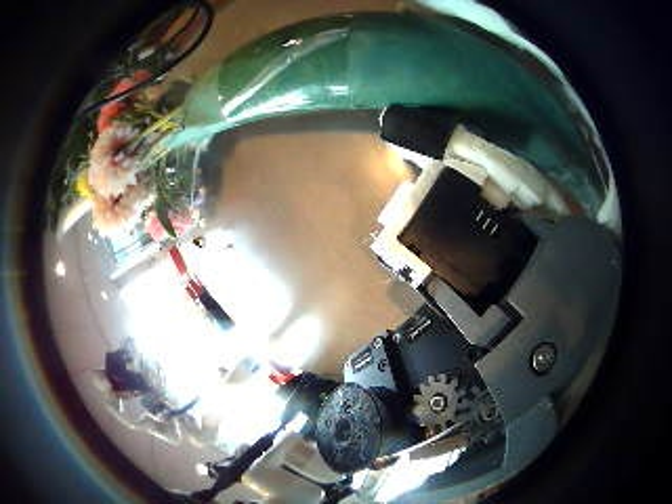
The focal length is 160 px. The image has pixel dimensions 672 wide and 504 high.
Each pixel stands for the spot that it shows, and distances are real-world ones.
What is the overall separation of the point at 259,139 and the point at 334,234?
107 mm

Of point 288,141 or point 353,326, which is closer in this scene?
point 288,141

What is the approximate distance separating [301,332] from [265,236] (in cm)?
16.0

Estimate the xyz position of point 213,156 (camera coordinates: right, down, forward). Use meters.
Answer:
(-0.150, -0.116, 0.152)

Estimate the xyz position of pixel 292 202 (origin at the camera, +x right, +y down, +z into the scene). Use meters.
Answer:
(-0.031, -0.036, 0.122)

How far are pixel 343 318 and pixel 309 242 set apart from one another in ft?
0.286

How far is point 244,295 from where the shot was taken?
272mm

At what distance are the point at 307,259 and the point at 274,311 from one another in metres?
0.150

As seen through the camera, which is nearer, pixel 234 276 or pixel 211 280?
pixel 234 276

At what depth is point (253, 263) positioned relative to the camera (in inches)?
7.76

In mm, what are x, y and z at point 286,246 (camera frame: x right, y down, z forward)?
(-43, -1, 148)

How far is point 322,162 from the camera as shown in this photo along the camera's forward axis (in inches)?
3.84

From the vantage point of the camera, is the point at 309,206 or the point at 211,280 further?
the point at 211,280

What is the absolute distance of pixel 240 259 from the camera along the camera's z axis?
0.212m

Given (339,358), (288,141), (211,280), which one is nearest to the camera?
(288,141)

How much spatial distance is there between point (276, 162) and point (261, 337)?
409 millimetres

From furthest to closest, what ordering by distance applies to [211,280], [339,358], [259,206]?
1. [211,280]
2. [339,358]
3. [259,206]

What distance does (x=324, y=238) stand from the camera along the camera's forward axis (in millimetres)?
122

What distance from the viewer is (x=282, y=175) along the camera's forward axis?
116 mm

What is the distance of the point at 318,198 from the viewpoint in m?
0.110

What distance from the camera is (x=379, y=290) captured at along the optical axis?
0.119 meters

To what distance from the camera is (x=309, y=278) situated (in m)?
0.153
